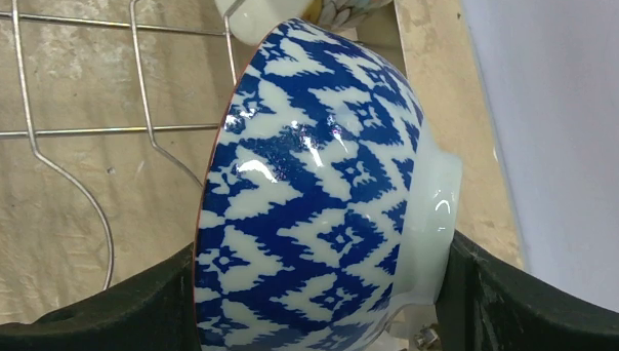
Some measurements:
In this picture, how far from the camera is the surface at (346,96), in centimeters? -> 9.9cm
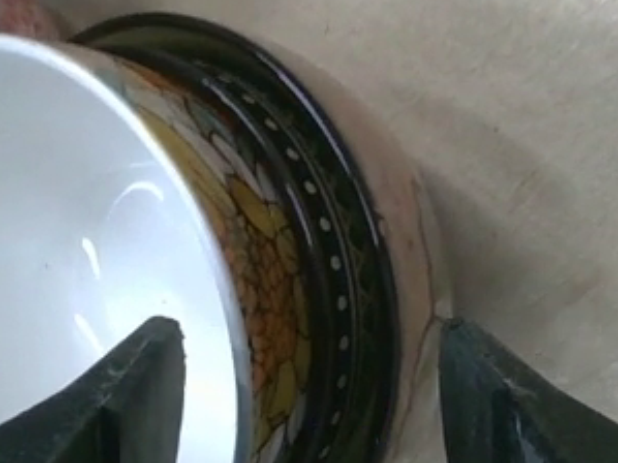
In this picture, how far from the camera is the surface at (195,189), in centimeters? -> 14.0cm
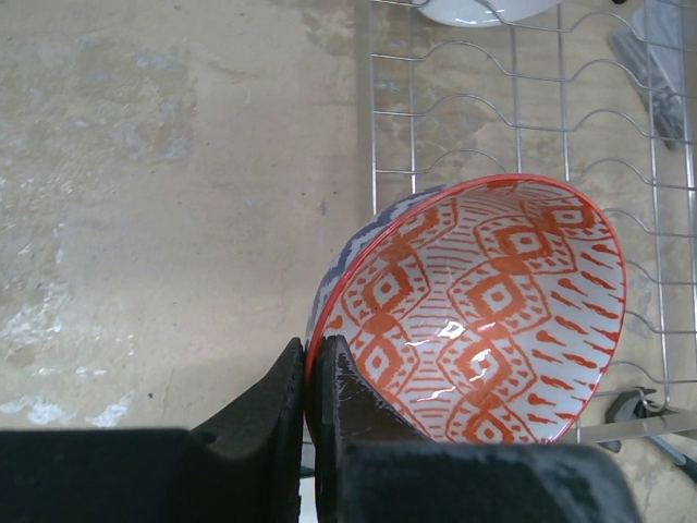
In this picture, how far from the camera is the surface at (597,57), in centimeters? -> 41.8cm
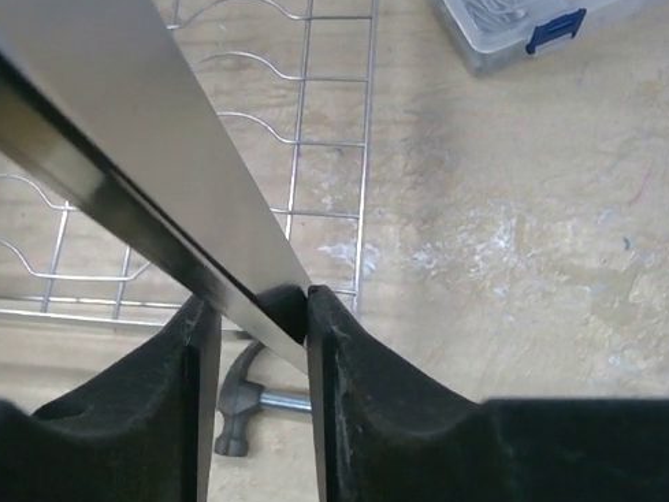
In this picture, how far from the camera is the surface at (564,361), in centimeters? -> 30.9cm
